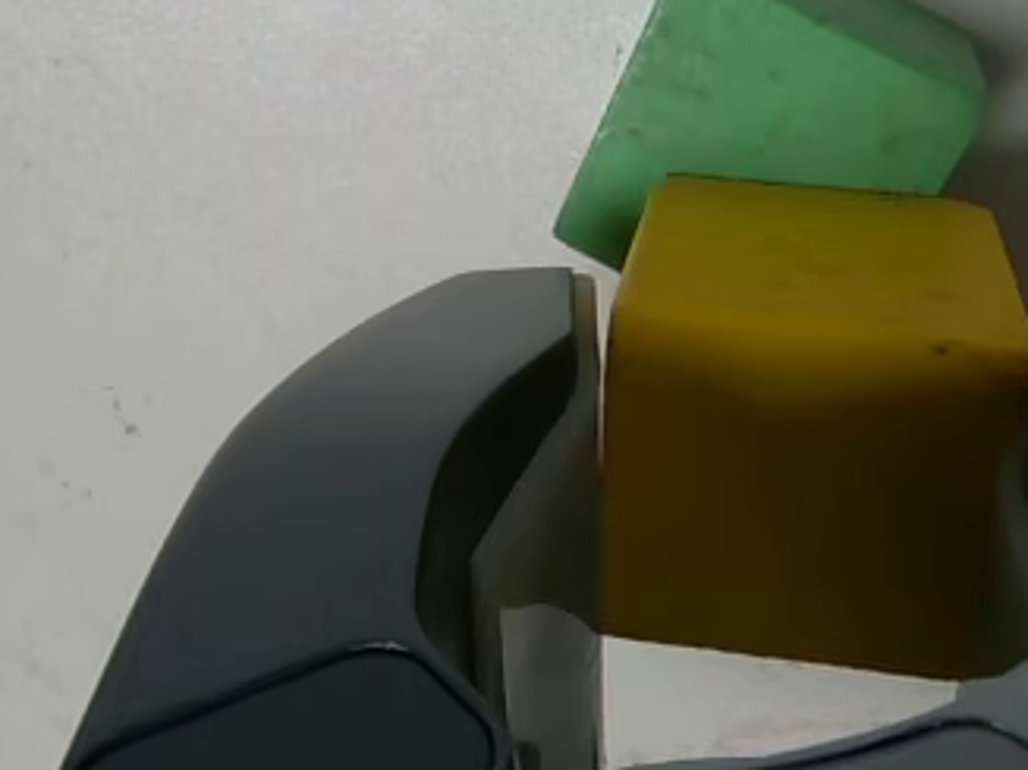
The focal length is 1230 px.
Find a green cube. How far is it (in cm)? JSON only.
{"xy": [778, 67], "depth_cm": 14.8}
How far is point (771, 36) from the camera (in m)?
0.15
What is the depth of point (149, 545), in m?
0.25
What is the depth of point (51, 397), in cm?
23.4
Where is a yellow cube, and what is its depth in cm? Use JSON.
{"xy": [822, 350], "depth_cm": 11.6}
